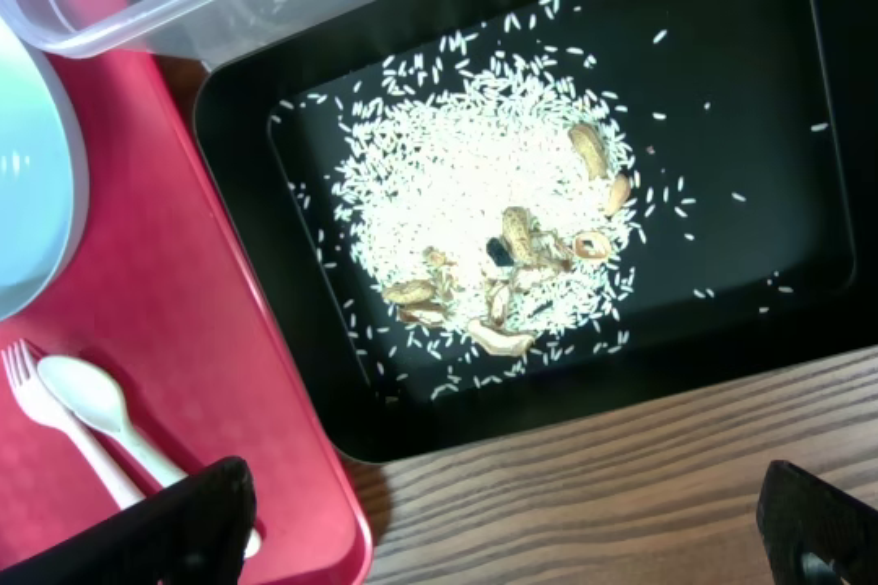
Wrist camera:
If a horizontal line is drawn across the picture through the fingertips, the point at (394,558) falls below it.
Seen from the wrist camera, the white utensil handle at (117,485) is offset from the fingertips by 229 mm left.
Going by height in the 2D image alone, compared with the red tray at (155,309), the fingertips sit lower.
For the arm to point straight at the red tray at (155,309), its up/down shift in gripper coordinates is 55 mm down.
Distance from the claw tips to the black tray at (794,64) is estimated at 220 mm.
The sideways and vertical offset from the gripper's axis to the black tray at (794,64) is 122 mm right and 67 mm up.
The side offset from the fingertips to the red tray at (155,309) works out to 191 mm left.
